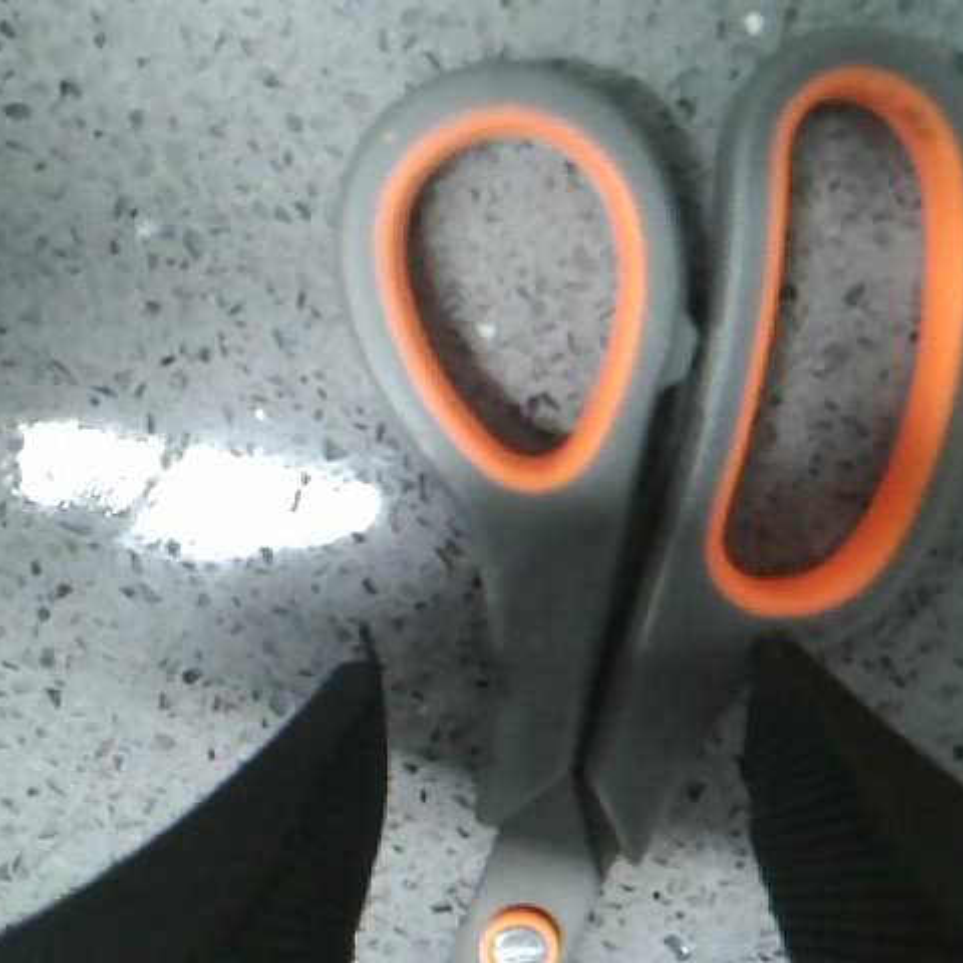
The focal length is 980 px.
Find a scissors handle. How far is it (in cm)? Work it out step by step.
Pixel: (699, 616)
Edges: (689, 430), (951, 487)
Size in the image = √((951 − 689)² + (487 − 430)²) = 268 px
Actual size ≈ 3.2 cm
Depth = focal length × actual size ÷ size in the image = 980 × 3.2 ÷ 268 = 11.7 cm
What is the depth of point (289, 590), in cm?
13.2
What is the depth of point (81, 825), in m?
0.14
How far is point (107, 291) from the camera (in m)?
0.13
